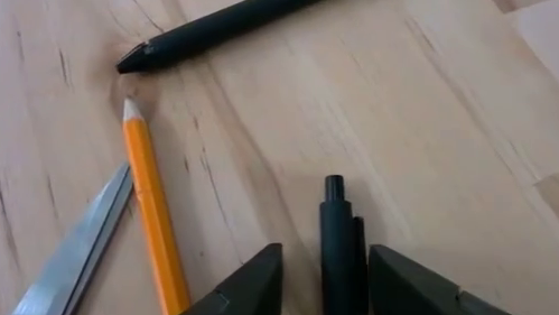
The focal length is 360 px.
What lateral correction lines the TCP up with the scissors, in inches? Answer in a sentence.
With respect to the gripper tips, the lateral displacement of the scissors is 3.0in left.
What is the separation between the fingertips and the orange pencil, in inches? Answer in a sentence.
The gap between the jaw tips and the orange pencil is about 2.2in.
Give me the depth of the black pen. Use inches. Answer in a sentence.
Along the camera's viewing axis, the black pen is 4.1in out.
